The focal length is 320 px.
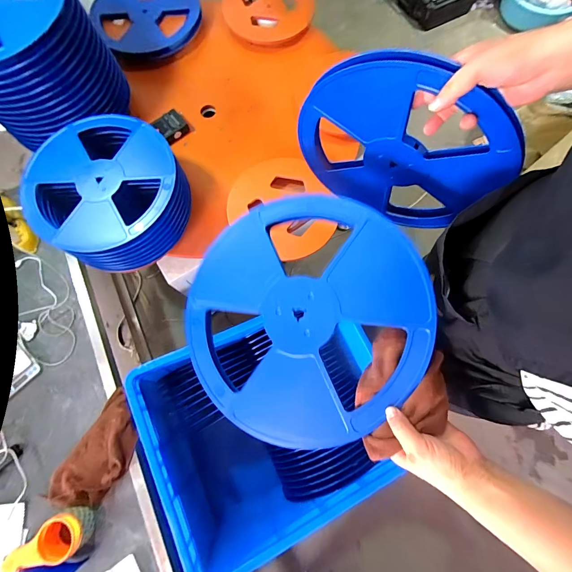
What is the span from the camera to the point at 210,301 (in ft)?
1.463

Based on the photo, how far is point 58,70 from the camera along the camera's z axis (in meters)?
0.721

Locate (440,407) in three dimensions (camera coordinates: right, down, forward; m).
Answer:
(0.179, 0.141, 0.367)

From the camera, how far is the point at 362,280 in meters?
0.400

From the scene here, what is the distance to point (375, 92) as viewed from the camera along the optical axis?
1.303ft

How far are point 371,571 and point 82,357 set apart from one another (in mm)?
1137

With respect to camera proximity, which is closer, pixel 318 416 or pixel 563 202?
pixel 563 202

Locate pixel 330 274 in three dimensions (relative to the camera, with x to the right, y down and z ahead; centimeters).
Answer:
(5.7, -1.5, 40.9)

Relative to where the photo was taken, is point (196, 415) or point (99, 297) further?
point (99, 297)

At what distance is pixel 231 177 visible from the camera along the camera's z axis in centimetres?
86.1

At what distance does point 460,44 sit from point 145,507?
2391 millimetres

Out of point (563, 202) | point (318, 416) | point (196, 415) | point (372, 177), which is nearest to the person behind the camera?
point (563, 202)

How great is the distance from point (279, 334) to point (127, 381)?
50.0cm

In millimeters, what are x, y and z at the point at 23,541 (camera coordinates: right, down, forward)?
(-559, 546, 675)

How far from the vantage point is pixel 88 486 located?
2.263 ft

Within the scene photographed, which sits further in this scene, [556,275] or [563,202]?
[563,202]

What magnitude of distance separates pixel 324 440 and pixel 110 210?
607mm

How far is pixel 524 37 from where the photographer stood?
28.9cm

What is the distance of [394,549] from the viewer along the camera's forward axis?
1103mm

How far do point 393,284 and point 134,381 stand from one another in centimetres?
63.8

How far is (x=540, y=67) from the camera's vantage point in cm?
29.6

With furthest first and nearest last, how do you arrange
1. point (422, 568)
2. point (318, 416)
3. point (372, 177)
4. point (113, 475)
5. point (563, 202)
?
point (422, 568), point (113, 475), point (372, 177), point (318, 416), point (563, 202)

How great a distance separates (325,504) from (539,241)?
74.7 cm
